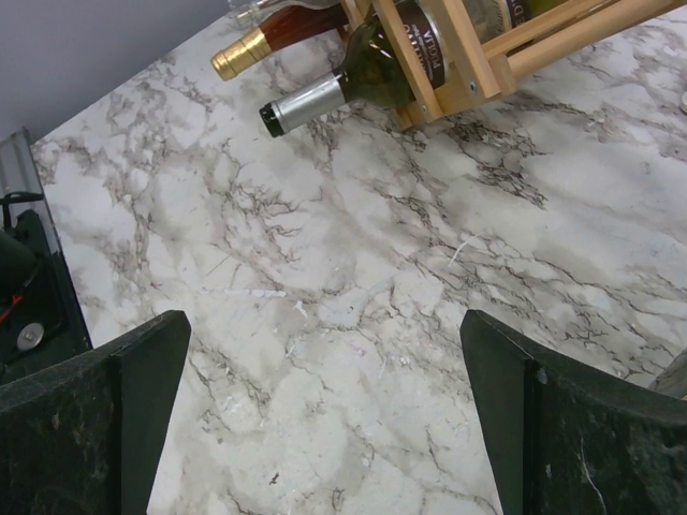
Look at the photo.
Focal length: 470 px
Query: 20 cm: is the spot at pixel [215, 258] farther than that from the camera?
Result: yes
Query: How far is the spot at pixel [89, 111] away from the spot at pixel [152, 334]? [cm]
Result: roughly 64.4 cm
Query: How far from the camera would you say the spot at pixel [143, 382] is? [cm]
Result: roughly 11.4 cm
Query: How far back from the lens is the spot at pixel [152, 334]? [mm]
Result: roughly 121 mm
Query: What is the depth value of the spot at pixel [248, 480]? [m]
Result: roughly 0.322 m
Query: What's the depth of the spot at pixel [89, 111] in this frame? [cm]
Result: roughly 64.3 cm
